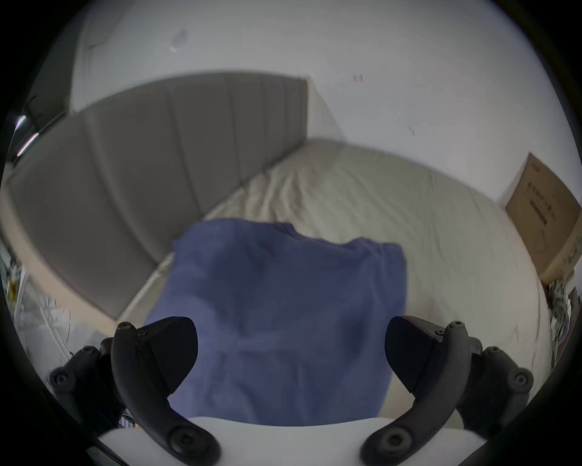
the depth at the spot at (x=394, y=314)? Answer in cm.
22.3 centimetres
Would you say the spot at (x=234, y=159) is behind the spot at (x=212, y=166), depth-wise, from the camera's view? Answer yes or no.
yes
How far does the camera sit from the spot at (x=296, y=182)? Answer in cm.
49.1 centimetres
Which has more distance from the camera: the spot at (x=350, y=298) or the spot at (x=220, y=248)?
the spot at (x=220, y=248)
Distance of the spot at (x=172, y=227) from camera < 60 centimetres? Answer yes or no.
yes
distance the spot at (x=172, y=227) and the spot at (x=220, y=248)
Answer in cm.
13.4 centimetres
